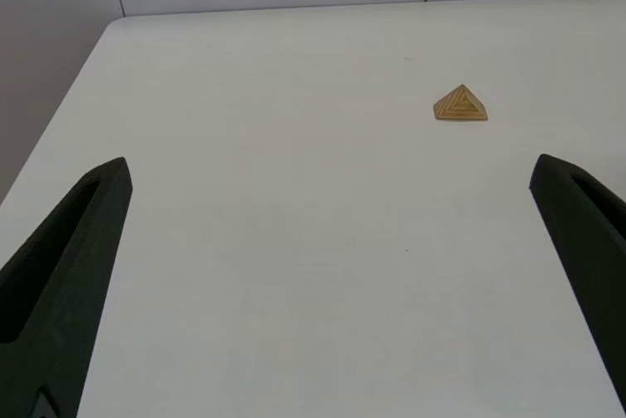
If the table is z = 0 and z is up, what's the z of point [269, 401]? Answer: 0 mm
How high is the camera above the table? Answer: 285 mm
